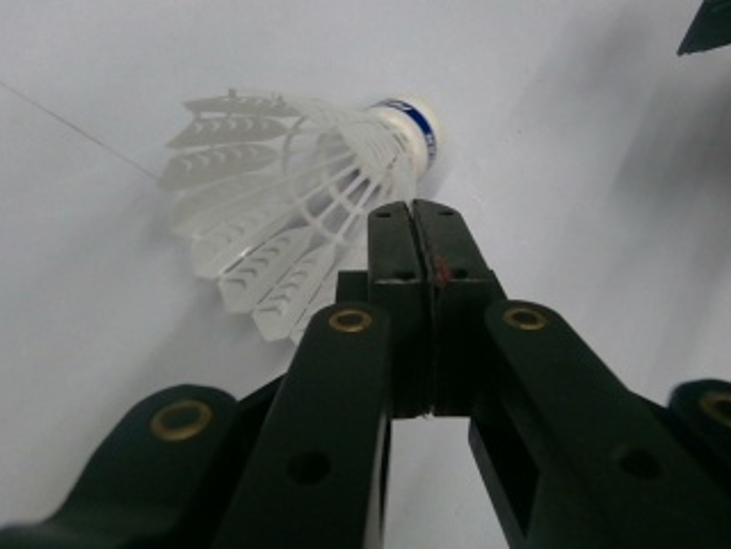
Q1. Point to the shuttlecock. Not visible? Then just say 'none'.
A1. x=288, y=195

